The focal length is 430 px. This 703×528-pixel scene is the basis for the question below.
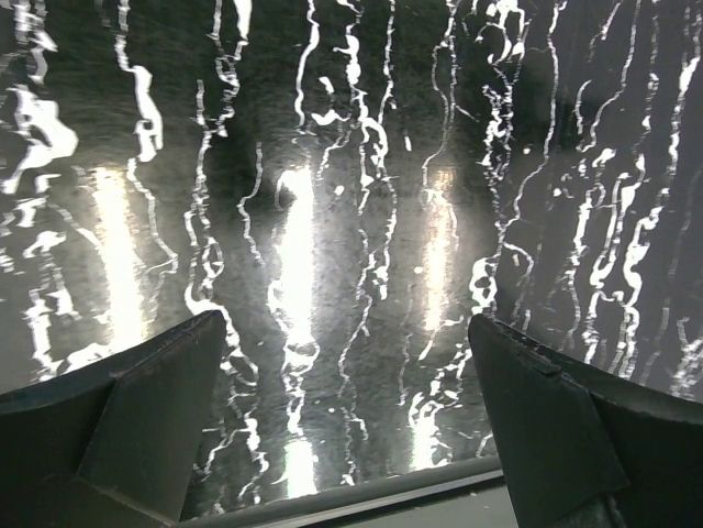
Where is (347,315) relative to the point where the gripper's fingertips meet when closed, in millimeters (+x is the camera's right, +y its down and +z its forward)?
(-2, 16, 177)

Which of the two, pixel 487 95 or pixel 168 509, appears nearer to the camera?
pixel 168 509

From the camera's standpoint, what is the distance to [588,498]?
0.251 ft

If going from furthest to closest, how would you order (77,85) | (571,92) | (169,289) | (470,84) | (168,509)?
(571,92), (470,84), (169,289), (77,85), (168,509)

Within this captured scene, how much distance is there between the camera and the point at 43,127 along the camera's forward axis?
234 millimetres

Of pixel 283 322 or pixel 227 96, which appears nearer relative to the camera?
pixel 227 96

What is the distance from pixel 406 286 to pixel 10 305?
0.26 metres

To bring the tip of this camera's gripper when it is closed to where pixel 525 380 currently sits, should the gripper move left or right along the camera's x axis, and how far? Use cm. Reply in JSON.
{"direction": "right", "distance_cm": 4.4}

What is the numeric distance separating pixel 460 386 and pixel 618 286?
185 millimetres

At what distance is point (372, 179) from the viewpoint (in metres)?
0.30

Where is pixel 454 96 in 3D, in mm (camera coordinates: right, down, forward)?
(72, -122, 304)

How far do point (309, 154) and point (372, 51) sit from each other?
0.258 ft

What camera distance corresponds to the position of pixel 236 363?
1.014 feet

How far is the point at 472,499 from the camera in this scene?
1.398 feet

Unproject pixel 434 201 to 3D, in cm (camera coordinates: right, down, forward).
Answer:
(6.1, -5.0, 32.2)

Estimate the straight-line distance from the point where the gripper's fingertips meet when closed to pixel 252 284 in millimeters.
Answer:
162

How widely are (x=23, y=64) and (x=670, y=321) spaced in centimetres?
58.0

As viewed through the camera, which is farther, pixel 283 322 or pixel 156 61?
pixel 283 322

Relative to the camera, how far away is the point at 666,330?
1.476 ft

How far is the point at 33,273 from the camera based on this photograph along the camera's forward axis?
25.3 cm

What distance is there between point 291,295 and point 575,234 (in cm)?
25.3

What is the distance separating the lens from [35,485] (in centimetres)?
6.3

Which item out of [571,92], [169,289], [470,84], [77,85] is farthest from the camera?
[571,92]

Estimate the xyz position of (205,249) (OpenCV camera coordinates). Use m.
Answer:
(-0.097, -0.012, 0.280)

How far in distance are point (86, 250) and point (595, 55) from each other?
15.38 inches

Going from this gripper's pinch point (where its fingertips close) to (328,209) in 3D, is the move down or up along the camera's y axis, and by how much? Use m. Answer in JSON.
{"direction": "up", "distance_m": 0.060}

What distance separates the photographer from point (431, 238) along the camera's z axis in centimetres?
33.0
